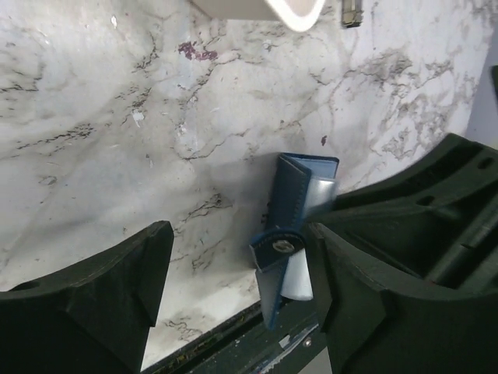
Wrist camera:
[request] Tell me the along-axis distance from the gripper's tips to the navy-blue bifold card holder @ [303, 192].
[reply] 4.4 centimeters.
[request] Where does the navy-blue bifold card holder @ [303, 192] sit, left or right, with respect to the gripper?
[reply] My answer: right.
